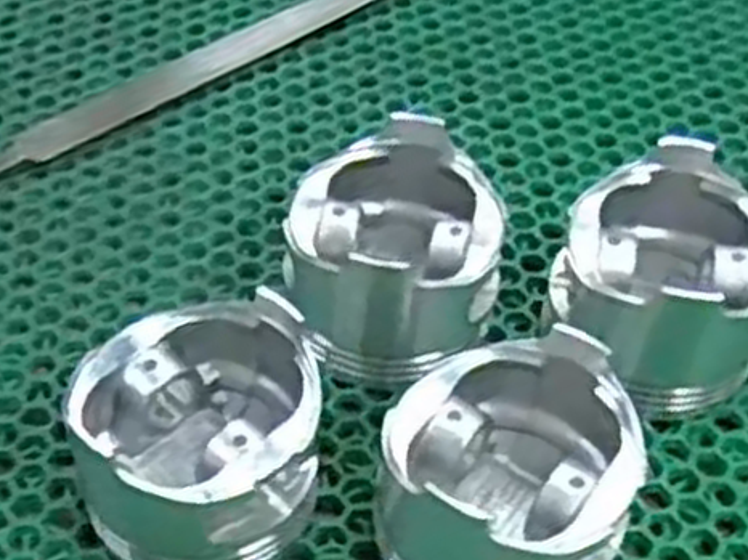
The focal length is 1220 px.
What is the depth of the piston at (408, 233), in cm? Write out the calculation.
Opposite edges: (394, 112), (394, 386)
Physical span ≈ 9.4 cm
Span in the image = 386 − 112 = 274 px
Distance from the camera = focal length × physical span / span in the image = 1220 × 9.4 / 274 = 41.9 cm
